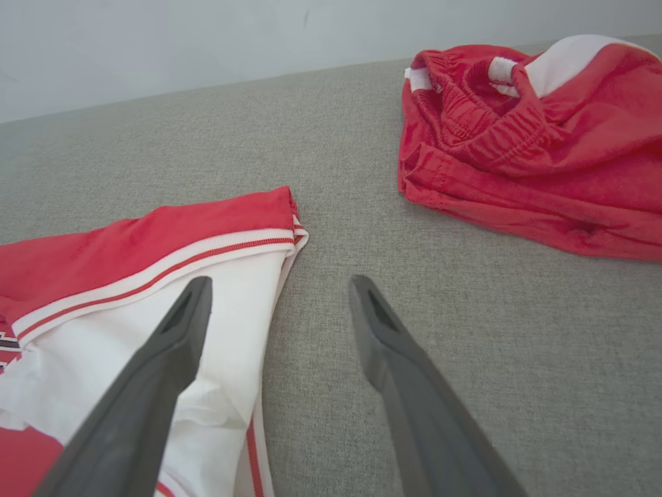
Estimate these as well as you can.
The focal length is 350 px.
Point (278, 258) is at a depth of 0.18 meters.
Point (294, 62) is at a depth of 0.49 meters.
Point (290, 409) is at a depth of 0.15 meters.
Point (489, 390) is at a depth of 0.15 meters.
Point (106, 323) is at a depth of 0.17 meters.
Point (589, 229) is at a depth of 0.17 meters.
